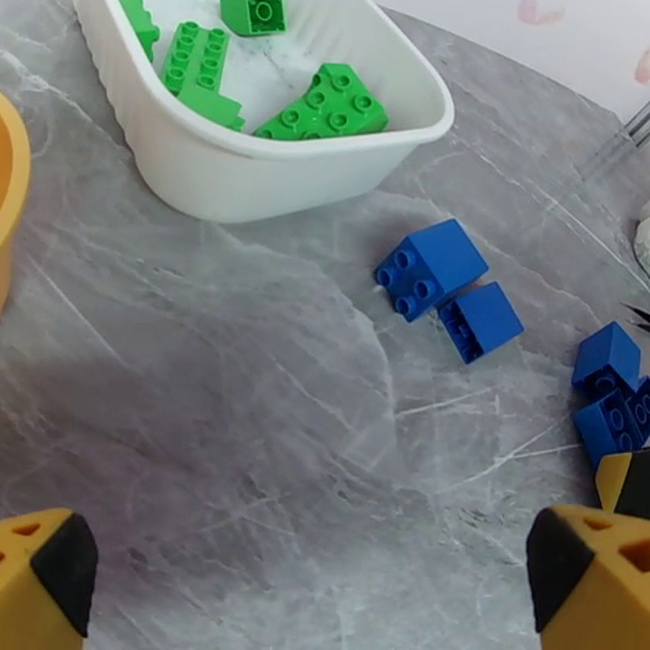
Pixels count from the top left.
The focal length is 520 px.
> To approach the blue brick at x=435, y=263 from its side facing toward the gripper, should you come in from the right or left, in the camera's view?
left
> Hooking the blue lego at x=482, y=321 and towing it rightward across the picture would take it which way, toward the centre or away from the centre?
away from the centre
> Hit the blue brick at x=435, y=263 sideways toward the nearest side edge of the frame. Which way is that, right or left?
right
> Does the blue lego at x=482, y=321 fall inside the right half of the frame?
yes
